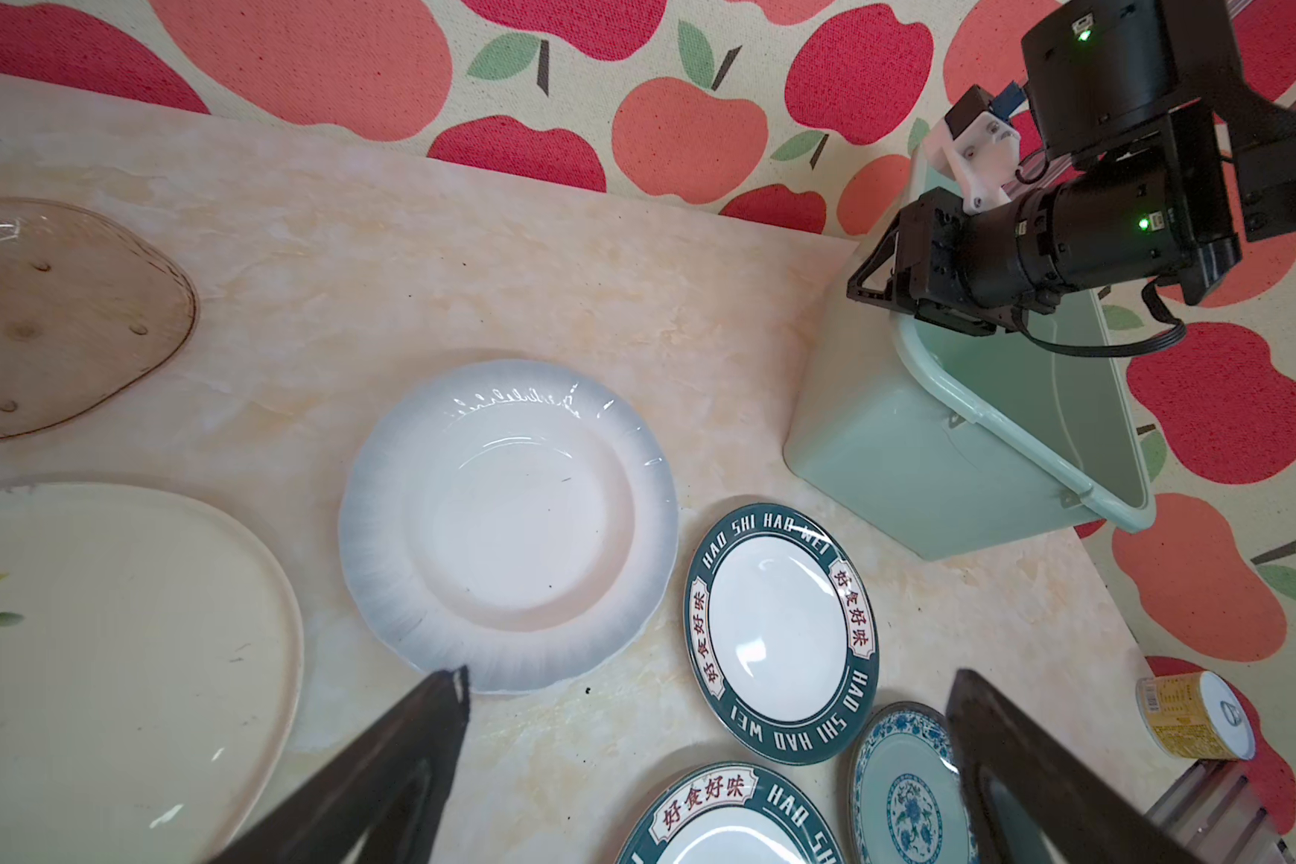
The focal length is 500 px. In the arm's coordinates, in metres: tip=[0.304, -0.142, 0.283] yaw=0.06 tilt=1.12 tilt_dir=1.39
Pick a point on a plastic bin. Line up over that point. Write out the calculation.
Plastic bin: pixel (970, 440)
Where the gripper would land: (506, 745)
Error right in the image ≈ 0.255 m
Error up in the image ≈ 0.168 m
Image right, in the arm's axes = (cos(yaw), sin(yaw)) = (cos(0.06), sin(0.06)) = (0.998, 0.060)
Image up, in the arm's axes = (-sin(yaw), cos(yaw)) = (-0.060, 0.998)
Move = error right × image right + error up × image up = 0.255 × (0.998, 0.060) + 0.168 × (-0.060, 0.998) = (0.244, 0.183) m
New position = tip + move = (0.304, -0.142) + (0.244, 0.183) = (0.548, 0.041) m
Distance to move = √(0.244² + 0.183²) = 0.305 m
Already lined up (within 0.02 m)? 0.305 ≥ 0.02, so no
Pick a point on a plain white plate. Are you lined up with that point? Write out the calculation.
Plain white plate: pixel (509, 502)
Where the gripper would land: (506, 745)
Error right in the image ≈ -0.029 m
Error up in the image ≈ 0.139 m
Image right, in the arm's axes = (cos(yaw), sin(yaw)) = (cos(0.06), sin(0.06)) = (0.998, 0.060)
Image up, in the arm's axes = (-sin(yaw), cos(yaw)) = (-0.060, 0.998)
Move = error right × image right + error up × image up = -0.029 × (0.998, 0.060) + 0.139 × (-0.060, 0.998) = (-0.037, 0.137) m
New position = tip + move = (0.304, -0.142) + (-0.037, 0.137) = (0.267, -0.005) m
Distance to move = √((-0.037)² + 0.137²) = 0.142 m
Lined up (within 0.02 m)? 0.142 ≥ 0.02, so no
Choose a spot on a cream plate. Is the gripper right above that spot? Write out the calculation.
Cream plate: pixel (151, 626)
Where the gripper would land: (506, 745)
Error right in the image ≈ -0.185 m
Error up in the image ≈ 0.046 m
Image right, in the arm's axes = (cos(yaw), sin(yaw)) = (cos(0.06), sin(0.06)) = (0.998, 0.060)
Image up, in the arm's axes = (-sin(yaw), cos(yaw)) = (-0.060, 0.998)
Move = error right × image right + error up × image up = -0.185 × (0.998, 0.060) + 0.046 × (-0.060, 0.998) = (-0.187, 0.035) m
New position = tip + move = (0.304, -0.142) + (-0.187, 0.035) = (0.117, -0.107) m
Distance to move = √((-0.187)² + 0.035²) = 0.190 m
Lined up (within 0.02 m)? 0.190 ≥ 0.02, so no
